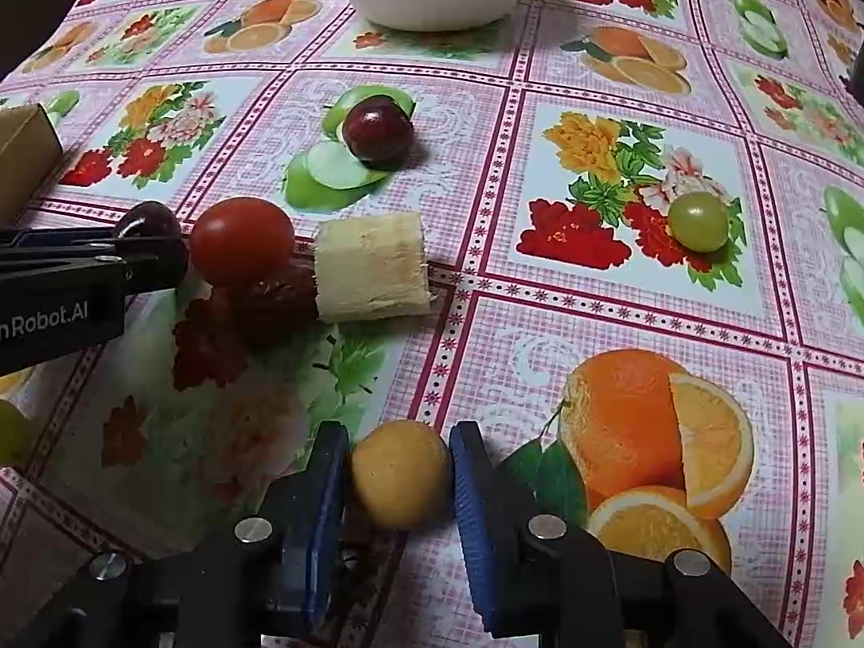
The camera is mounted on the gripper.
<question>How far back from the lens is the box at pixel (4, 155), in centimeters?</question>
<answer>I'd say 18.8 centimeters.</answer>
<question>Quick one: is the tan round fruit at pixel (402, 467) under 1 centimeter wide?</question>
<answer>no</answer>
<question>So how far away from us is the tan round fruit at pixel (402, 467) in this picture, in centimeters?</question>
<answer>10.4 centimeters, roughly.</answer>
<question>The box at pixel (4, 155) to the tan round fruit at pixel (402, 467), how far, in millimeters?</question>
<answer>252 millimeters or so.</answer>
